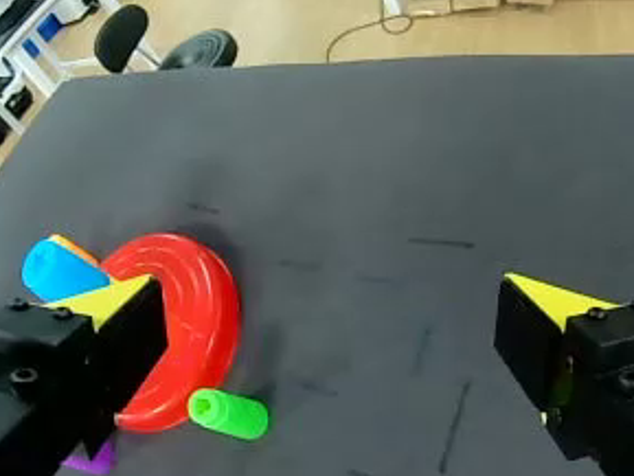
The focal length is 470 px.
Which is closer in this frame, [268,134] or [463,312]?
[463,312]

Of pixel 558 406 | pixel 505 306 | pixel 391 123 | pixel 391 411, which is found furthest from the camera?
pixel 391 123

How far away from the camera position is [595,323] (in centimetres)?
7.4

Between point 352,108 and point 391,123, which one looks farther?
point 352,108

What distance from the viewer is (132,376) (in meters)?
0.098

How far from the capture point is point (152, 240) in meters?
0.394

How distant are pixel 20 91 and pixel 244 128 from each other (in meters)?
3.424

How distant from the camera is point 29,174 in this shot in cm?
63.3

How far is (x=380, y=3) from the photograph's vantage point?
1.703 m

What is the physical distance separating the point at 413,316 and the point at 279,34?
187.1 centimetres

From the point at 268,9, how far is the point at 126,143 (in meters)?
1.797

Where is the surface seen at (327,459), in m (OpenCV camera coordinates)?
(0.004, 0.137, 0.262)

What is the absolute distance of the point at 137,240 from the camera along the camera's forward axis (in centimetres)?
40.4

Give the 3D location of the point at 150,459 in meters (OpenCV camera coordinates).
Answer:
(-0.125, 0.176, 0.310)

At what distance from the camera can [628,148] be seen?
10.46 inches

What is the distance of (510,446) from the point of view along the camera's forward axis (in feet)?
0.724

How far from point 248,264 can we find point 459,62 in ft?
0.815

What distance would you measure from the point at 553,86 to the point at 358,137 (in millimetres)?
168

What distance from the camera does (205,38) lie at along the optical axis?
4.607 feet

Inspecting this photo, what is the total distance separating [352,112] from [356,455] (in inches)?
11.10

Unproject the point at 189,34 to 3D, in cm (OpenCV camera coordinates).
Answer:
(-71.1, -107.4, 227.9)

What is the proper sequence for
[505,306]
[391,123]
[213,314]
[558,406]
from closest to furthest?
[558,406] → [505,306] → [213,314] → [391,123]

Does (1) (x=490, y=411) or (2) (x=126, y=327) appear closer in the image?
(2) (x=126, y=327)
